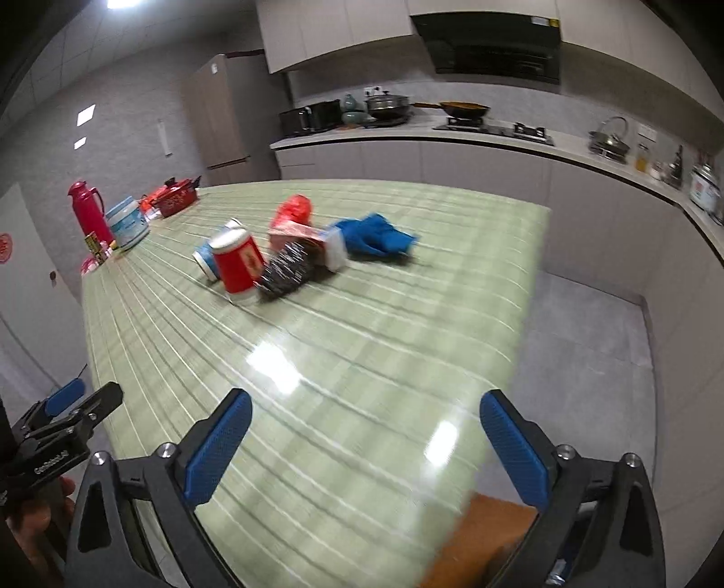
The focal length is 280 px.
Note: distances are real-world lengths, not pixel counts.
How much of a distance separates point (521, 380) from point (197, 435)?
1236mm

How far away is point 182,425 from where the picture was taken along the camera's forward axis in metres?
0.200

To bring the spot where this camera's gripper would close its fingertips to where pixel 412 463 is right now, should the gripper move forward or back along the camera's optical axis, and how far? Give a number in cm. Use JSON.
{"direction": "forward", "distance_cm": 3.4}

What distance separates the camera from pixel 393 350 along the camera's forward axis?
0.234m

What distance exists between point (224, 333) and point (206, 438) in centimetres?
23.5

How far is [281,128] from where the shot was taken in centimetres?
202.6

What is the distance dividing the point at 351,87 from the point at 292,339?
7.714ft

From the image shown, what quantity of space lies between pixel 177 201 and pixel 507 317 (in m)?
1.009

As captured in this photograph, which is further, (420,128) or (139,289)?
(420,128)

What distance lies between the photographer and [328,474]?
0.165 m

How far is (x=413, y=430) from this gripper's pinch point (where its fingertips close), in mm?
77

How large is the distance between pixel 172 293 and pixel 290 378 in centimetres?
29.6

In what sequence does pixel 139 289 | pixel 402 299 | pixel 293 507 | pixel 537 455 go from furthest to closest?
pixel 139 289
pixel 402 299
pixel 293 507
pixel 537 455

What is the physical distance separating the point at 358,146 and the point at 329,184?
4.136ft

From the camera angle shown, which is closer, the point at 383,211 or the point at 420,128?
the point at 383,211

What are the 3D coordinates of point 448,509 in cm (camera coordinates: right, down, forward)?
(5.3, 12.6, 13.8)

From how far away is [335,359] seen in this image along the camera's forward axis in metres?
0.236

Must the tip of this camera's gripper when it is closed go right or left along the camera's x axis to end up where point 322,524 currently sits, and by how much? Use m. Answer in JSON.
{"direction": "left", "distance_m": 0.028}

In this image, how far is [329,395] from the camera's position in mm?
211

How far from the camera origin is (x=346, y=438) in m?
0.183

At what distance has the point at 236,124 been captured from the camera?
64.79 inches

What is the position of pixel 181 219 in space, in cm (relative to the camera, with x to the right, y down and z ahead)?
(-54.7, -27.5, 66.8)

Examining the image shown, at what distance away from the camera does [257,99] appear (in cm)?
168.7

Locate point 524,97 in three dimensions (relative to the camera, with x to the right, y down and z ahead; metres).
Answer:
(1.030, -1.383, 1.170)

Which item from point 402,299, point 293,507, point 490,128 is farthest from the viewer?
point 490,128

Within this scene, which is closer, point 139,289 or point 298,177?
point 139,289

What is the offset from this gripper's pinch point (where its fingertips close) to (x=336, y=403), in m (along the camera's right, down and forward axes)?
(-0.023, 0.034, 0.076)
